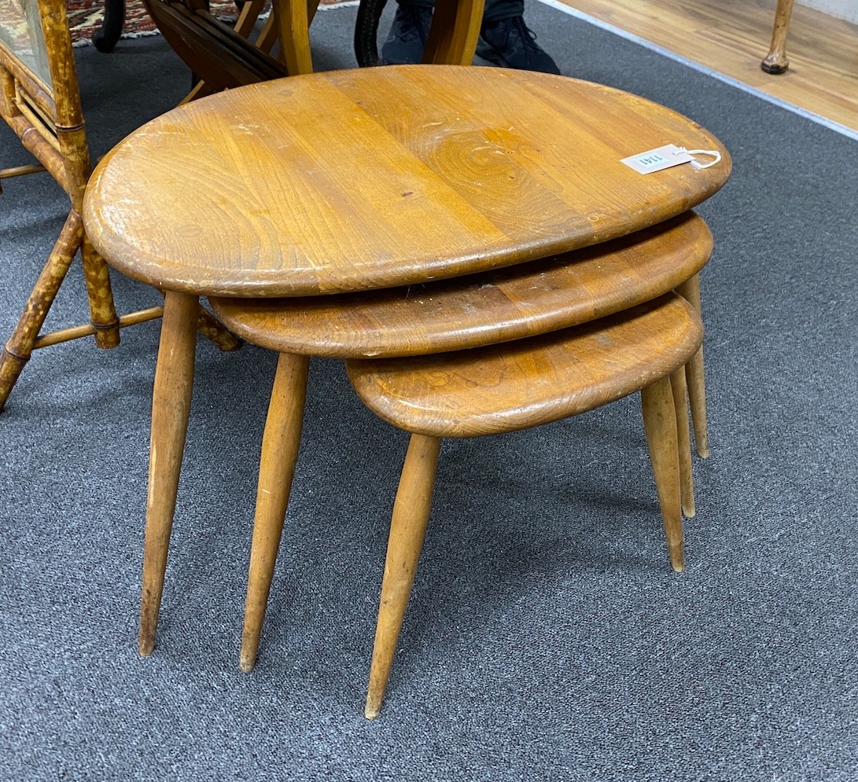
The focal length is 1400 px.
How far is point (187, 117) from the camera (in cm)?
131.4
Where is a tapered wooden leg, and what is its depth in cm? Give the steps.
Position in the image: (166, 448)
Edges: (145, 653), (181, 293)
Apparent span = √((181 − 145)² + (653 − 293)²) = 362 px
Actual span ≈ 32.6 cm
Depth = focal length × actual span / apparent span = 1400 × 32.6 / 362 = 126.1 cm
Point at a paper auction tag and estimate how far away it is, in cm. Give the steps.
Position in the image: (658, 159)
Edges: (620, 162), (690, 156)
Apparent span = √((690 − 620)² + (162 − 156)²) = 70 px
Actual span ≈ 6.5 cm
Depth = focal length × actual span / apparent span = 1400 × 6.5 / 70 = 130.0 cm
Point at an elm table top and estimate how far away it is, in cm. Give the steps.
Position in the image: (387, 178)
Edges: (83, 214), (727, 152)
Apparent span = √((727 − 83)² + (214 − 152)²) = 647 px
Actual span ≈ 56.9 cm
Depth = focal length × actual span / apparent span = 1400 × 56.9 / 647 = 123.1 cm
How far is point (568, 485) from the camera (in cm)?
155.0
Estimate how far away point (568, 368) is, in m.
1.169
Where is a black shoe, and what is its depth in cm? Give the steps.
Position in the image: (513, 46)
Edges: (480, 30), (559, 69)
Apparent span = √((559 − 480)² + (69 − 30)²) = 88 px
Actual span ≈ 16.3 cm
Depth = focal length × actual span / apparent span = 1400 × 16.3 / 88 = 259.3 cm
